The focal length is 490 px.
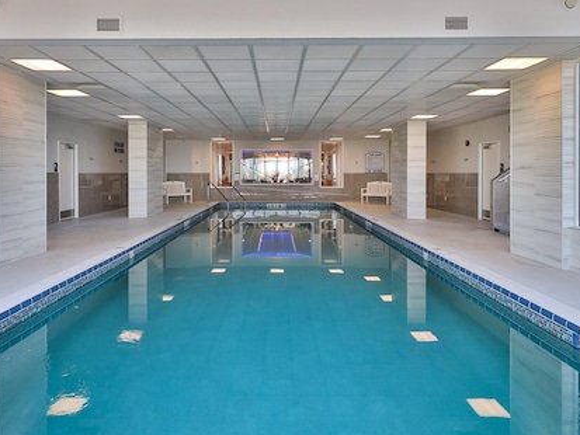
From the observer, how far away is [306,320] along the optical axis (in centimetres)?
443

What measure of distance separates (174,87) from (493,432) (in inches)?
234

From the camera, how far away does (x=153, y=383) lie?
3090 mm

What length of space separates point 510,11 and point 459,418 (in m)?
3.66

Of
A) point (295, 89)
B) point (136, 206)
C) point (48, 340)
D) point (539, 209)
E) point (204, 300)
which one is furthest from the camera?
point (136, 206)

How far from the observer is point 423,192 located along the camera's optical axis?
11704 mm

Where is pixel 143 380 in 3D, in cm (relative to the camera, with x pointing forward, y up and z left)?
(312, -103, 93)

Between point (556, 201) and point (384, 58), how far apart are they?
258 cm

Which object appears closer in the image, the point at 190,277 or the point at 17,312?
the point at 17,312

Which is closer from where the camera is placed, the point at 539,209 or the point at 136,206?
the point at 539,209

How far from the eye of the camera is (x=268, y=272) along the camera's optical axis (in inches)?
254

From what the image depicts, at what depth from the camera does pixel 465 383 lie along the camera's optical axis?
3226mm

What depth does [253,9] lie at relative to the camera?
4418mm

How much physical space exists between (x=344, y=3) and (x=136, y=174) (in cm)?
849

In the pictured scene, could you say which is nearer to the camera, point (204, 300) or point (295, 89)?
point (204, 300)

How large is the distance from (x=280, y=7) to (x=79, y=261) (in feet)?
12.2

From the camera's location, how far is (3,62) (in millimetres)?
5312

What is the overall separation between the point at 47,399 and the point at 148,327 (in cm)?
135

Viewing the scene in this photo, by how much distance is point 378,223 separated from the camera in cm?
1042

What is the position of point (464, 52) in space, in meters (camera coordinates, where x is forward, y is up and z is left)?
(5.15, 1.74, -1.83)

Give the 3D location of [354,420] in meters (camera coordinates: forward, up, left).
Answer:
(2.71, -1.08, -0.34)

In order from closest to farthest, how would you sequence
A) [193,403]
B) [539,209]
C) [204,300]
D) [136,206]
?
[193,403]
[204,300]
[539,209]
[136,206]

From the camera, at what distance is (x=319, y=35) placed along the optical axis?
14.7 ft
